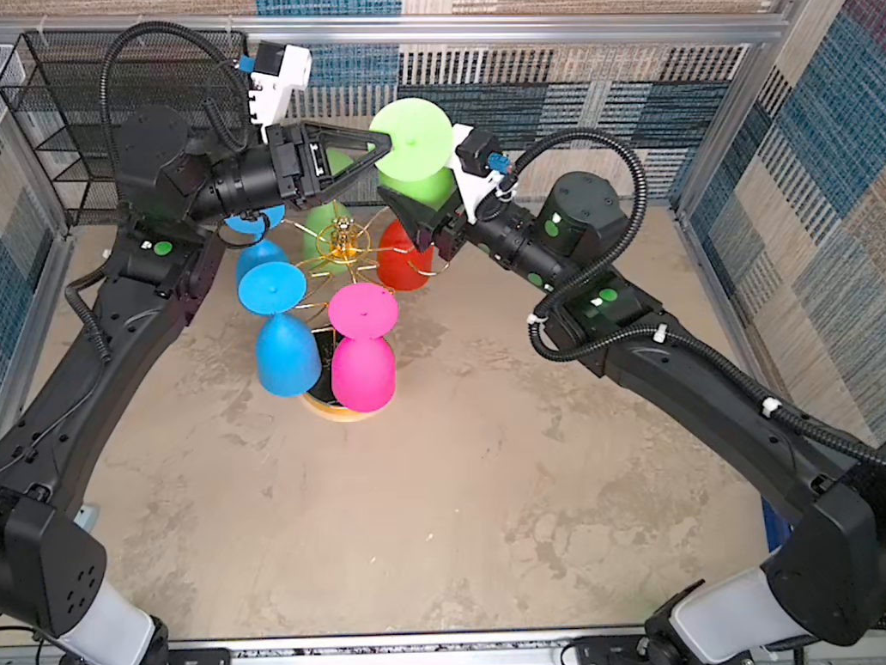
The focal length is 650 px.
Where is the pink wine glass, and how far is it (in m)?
(363, 312), 0.710 m
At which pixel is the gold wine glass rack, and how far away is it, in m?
(339, 260), 0.777 m
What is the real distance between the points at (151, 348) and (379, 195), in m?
0.28
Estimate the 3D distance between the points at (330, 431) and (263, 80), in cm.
55.0
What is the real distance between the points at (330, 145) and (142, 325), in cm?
23.4
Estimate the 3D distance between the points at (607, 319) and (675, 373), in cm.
7.1
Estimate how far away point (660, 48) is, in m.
1.03
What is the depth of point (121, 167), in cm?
49.5
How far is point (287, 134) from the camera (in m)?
0.55
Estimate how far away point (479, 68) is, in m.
1.05
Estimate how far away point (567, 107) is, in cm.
111.2
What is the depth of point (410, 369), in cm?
102.5
